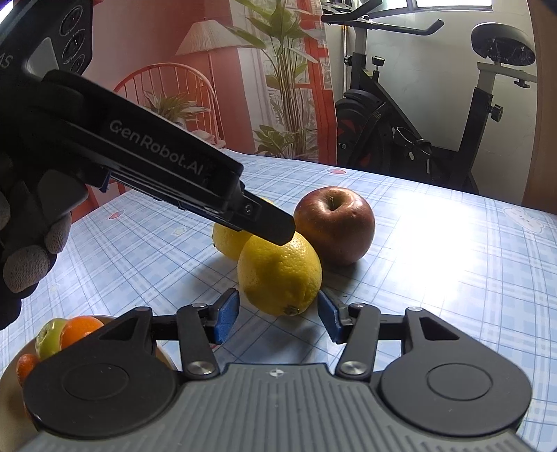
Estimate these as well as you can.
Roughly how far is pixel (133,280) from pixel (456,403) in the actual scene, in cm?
26.9 cm
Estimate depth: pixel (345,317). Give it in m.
0.094 m
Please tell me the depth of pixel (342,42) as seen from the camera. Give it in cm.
114.0 cm
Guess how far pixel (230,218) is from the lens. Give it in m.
0.120 m
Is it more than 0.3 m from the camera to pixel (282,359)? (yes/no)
no
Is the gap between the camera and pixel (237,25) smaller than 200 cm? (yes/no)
yes
